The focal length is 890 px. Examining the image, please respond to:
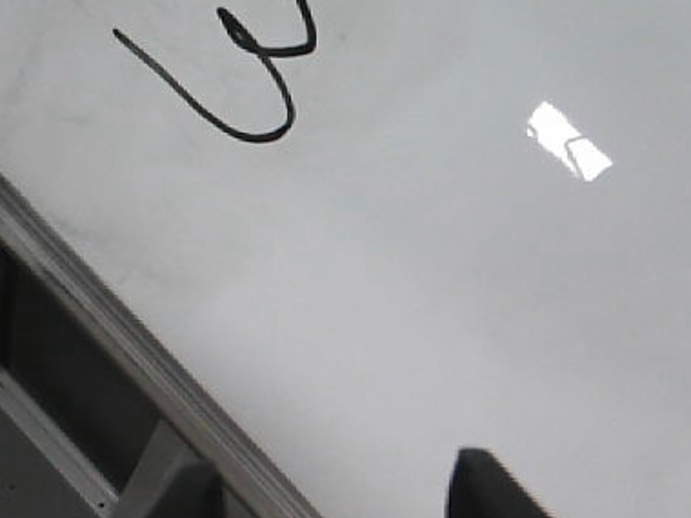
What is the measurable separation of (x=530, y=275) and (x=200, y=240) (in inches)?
4.72

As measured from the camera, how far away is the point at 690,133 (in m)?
0.267

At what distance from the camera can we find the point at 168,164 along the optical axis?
1.070ft

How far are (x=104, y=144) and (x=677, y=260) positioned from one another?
0.672 ft

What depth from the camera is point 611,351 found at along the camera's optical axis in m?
0.286

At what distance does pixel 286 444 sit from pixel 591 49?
0.174m

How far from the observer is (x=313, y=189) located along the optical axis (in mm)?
310

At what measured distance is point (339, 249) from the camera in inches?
12.22

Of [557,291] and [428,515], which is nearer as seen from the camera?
[557,291]

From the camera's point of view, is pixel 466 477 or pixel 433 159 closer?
pixel 466 477

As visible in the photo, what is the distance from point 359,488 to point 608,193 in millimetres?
138

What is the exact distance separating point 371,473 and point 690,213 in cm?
14.1

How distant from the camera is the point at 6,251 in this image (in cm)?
34.9

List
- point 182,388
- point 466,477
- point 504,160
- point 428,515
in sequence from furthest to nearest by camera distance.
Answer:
point 182,388 > point 428,515 > point 504,160 > point 466,477

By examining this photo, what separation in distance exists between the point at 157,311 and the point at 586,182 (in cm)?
16.4

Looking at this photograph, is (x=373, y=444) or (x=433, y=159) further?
(x=373, y=444)

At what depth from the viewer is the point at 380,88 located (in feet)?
0.971

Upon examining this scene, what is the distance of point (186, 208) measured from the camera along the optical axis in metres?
0.327

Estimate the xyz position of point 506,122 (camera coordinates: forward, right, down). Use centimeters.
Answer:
(28.4, 5.1, -4.3)

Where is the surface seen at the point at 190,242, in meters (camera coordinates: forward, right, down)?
(0.329, -0.057, -0.006)

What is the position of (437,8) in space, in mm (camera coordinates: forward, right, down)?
(285, 29, -80)

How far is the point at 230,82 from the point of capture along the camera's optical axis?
313mm

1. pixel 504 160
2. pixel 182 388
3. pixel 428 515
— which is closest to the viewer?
pixel 504 160
